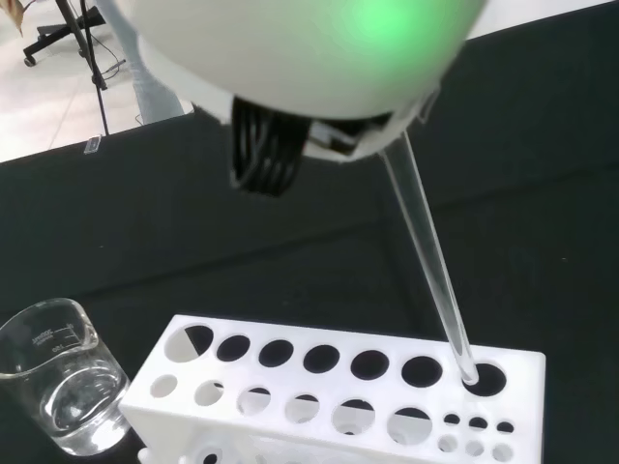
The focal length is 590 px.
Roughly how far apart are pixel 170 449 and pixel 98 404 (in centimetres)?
7.5

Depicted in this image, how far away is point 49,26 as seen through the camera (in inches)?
147.37

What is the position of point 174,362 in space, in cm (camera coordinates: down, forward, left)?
(7.9, 36.1, 8.4)

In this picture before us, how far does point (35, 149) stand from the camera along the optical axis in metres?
2.692

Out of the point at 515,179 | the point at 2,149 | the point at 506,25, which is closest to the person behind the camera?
the point at 515,179

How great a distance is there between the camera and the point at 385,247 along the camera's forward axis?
52.9cm

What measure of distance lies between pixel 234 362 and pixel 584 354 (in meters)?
0.236

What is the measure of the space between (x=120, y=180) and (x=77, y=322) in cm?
34.6

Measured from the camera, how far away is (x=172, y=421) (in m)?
0.341

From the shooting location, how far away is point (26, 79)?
343.4 centimetres

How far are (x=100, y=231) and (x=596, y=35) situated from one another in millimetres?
644

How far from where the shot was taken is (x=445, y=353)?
1.064 ft

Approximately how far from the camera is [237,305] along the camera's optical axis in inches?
20.20

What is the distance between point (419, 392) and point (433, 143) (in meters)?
0.384

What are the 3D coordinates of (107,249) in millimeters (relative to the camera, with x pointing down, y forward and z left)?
(18, 622, 214)

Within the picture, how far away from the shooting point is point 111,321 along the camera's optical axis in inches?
21.03

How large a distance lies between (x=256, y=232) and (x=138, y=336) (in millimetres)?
151

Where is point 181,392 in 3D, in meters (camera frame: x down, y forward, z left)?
(0.093, 0.342, 0.075)

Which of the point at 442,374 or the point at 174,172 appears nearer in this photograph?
the point at 442,374

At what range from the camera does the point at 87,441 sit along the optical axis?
16.63 inches

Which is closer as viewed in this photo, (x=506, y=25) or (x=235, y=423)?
(x=235, y=423)

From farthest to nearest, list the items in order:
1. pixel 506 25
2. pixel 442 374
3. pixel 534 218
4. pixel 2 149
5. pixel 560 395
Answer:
pixel 2 149
pixel 506 25
pixel 534 218
pixel 560 395
pixel 442 374

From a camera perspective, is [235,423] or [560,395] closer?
[235,423]
